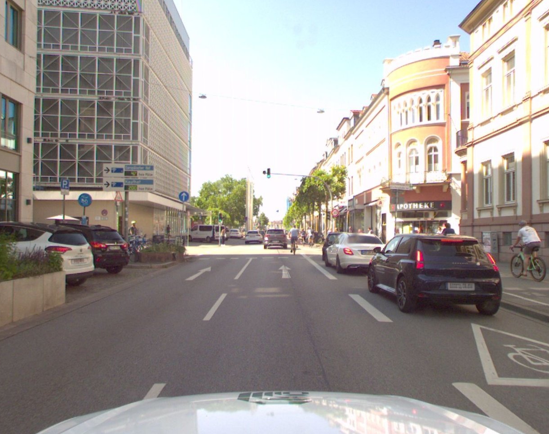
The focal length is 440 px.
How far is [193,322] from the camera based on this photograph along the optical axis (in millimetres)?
7121

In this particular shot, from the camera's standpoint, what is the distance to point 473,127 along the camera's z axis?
73.6ft

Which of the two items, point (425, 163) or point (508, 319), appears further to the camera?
point (425, 163)

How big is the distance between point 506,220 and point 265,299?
1431 cm

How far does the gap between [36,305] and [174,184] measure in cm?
4953

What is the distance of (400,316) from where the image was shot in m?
7.66

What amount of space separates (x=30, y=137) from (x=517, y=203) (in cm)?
2431

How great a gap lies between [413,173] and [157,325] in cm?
3228

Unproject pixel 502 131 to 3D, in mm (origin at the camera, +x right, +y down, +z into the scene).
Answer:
(10130, -3752, 19634)

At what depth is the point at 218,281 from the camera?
500 inches

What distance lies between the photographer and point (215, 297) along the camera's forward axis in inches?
387

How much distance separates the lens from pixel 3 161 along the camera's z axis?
21.4 m

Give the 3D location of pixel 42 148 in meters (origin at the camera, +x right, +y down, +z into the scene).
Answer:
(-21.82, -6.37, 40.71)

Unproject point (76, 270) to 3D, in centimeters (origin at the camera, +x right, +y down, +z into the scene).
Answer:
(-491, 131, 1066)

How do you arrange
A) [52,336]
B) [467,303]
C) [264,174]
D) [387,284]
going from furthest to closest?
[264,174] → [387,284] → [467,303] → [52,336]

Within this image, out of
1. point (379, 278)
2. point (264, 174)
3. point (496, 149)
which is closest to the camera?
point (379, 278)

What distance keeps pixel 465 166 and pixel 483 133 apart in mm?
3036

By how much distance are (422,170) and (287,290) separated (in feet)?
90.4

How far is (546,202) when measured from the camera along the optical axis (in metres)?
16.5

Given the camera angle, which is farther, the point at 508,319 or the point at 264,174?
the point at 264,174

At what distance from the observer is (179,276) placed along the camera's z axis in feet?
47.6

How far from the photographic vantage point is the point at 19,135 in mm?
22734

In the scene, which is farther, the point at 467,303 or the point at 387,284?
the point at 387,284
